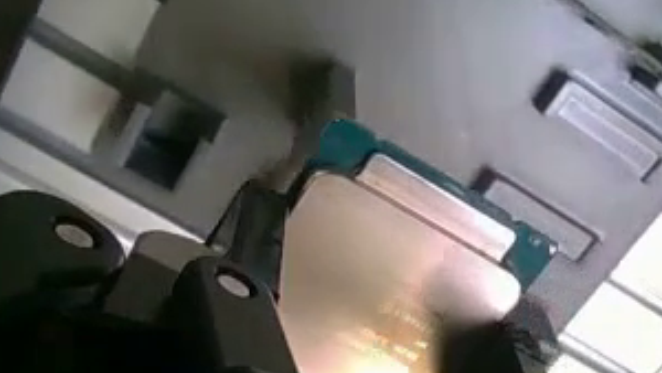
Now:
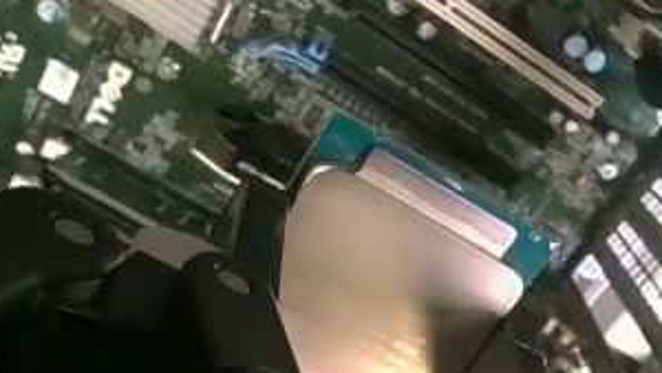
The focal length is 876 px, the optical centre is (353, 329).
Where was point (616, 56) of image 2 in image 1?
out of view
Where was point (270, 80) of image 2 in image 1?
out of view
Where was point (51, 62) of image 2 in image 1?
out of view
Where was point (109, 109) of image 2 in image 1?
out of view
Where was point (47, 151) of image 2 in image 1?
out of view
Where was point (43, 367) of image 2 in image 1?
on the gripper
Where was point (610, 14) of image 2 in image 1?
out of view
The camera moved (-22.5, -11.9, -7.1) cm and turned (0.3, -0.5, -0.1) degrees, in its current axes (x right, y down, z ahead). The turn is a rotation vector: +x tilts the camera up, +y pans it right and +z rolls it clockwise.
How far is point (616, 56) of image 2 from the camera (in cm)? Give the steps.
In image 1: out of view, so can't triangulate
Depth: about 32.5 cm
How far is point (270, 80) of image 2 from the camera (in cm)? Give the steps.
In image 1: out of view, so can't triangulate
Depth: about 33.1 cm
